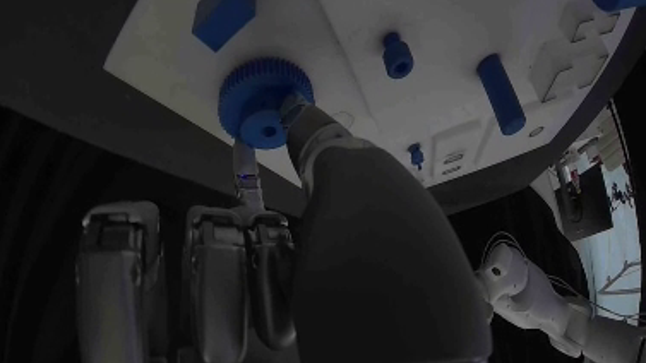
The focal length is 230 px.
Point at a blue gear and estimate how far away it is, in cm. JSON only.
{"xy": [252, 95], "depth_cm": 12.9}
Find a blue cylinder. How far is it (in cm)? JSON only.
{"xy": [492, 74], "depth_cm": 9.7}
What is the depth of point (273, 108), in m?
0.132
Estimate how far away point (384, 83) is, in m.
0.121
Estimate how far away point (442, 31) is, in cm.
8.9
